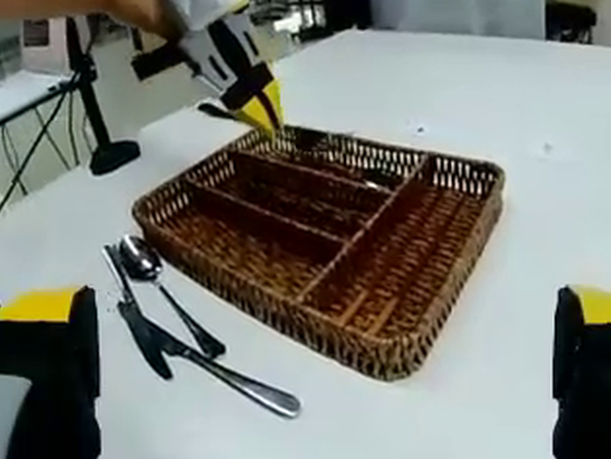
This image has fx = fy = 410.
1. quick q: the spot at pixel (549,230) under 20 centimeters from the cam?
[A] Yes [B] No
B
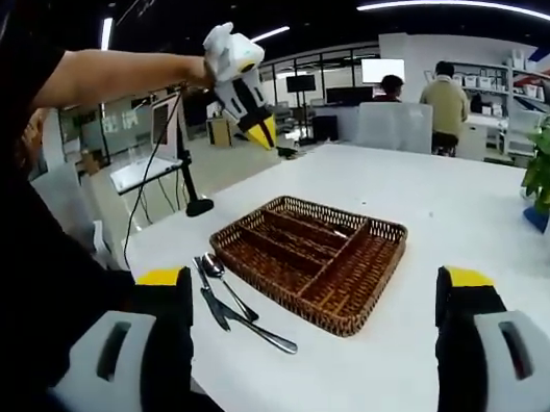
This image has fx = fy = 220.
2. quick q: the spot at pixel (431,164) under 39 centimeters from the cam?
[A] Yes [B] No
B
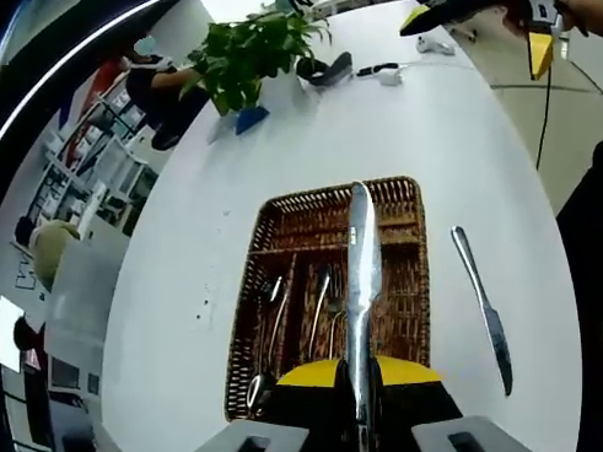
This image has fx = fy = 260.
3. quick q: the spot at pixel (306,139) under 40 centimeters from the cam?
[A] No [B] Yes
A
